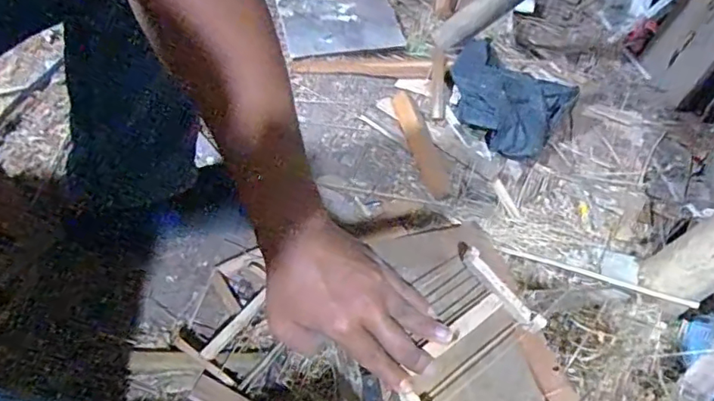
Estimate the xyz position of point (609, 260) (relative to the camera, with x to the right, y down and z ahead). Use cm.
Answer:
(36.8, 8.8, 76.1)

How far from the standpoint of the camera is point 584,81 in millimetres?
1055

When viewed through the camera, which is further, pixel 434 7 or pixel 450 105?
pixel 434 7

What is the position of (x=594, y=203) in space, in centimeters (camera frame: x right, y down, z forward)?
(39.7, 0.5, 87.9)

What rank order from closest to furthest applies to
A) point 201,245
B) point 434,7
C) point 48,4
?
point 48,4 < point 201,245 < point 434,7

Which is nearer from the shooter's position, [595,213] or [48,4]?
[48,4]

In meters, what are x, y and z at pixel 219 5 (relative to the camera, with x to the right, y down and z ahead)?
(-0.090, -0.129, 0.373)

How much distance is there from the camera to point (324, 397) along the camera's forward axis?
0.625 metres

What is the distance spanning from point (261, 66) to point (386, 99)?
0.615 m

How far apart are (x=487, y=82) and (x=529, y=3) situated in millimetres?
421

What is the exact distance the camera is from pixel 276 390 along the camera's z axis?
24.82 inches

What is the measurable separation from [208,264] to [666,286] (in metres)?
0.636

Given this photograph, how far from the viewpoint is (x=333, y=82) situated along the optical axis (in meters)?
1.025

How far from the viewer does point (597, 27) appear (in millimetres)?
1245

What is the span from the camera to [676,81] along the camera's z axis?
3.545ft

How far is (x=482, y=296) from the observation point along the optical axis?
0.495m

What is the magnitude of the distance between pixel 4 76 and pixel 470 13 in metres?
0.827

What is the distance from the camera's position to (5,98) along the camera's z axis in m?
0.926

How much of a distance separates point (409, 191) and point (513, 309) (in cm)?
40.0

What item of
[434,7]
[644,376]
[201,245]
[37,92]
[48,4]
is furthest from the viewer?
[434,7]

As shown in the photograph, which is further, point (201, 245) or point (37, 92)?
point (37, 92)

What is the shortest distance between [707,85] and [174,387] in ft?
3.597

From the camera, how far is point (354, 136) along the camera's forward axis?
0.940 m
